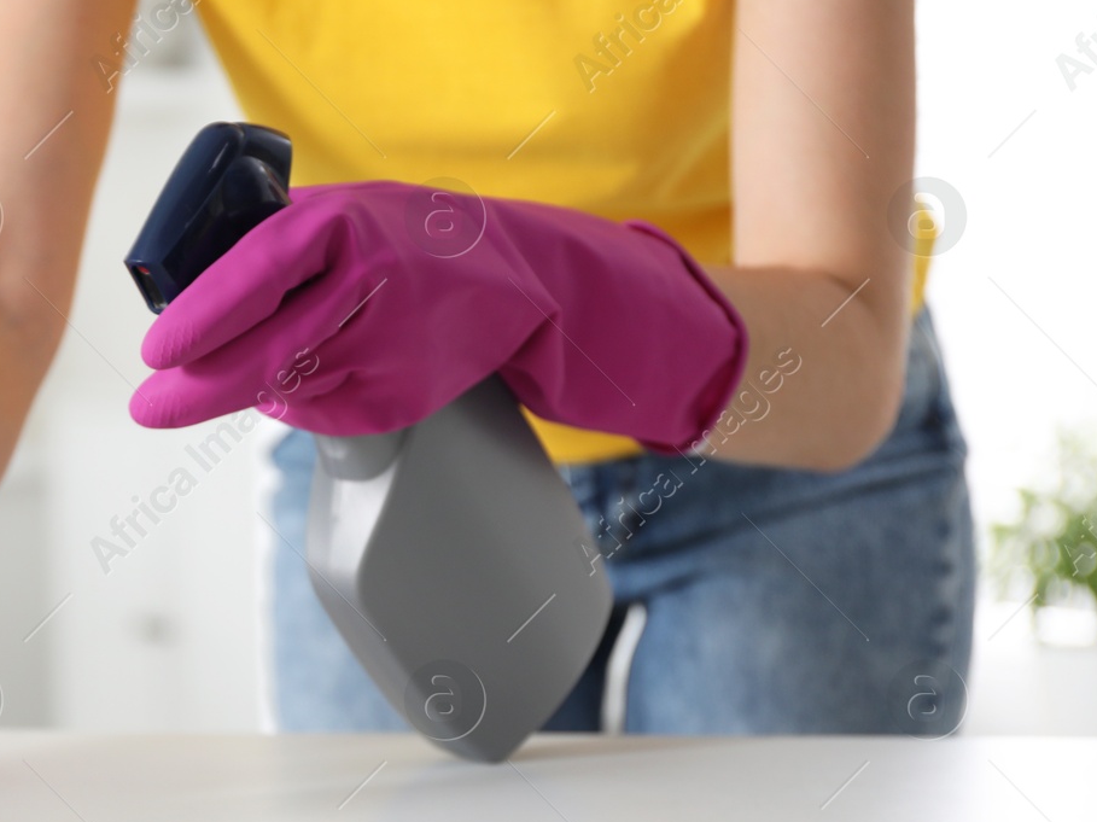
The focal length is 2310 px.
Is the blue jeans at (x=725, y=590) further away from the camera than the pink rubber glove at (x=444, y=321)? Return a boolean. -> true
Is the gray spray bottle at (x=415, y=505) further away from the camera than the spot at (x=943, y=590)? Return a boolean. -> false
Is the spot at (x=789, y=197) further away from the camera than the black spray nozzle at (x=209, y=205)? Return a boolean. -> true
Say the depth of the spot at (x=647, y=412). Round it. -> Estimated at 92 centimetres.
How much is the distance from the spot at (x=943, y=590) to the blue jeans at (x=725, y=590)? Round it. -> It's about 12 centimetres.
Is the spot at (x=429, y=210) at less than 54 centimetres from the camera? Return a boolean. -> false
